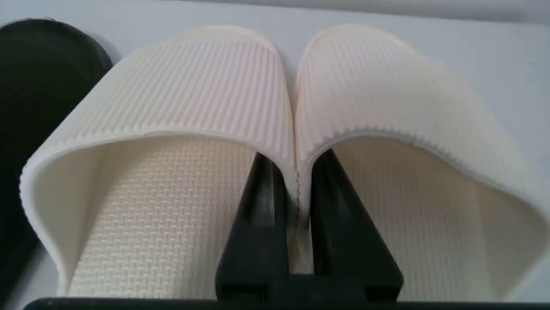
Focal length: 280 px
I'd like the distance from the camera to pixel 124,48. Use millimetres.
It's 220 mm away.
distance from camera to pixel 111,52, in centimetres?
21.7 cm, roughly.
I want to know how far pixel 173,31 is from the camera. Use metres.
Roughly 0.230 m from the viewpoint.
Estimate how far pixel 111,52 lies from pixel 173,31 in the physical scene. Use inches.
Straight line: 2.0 in.
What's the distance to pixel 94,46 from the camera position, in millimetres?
Around 207 mm.
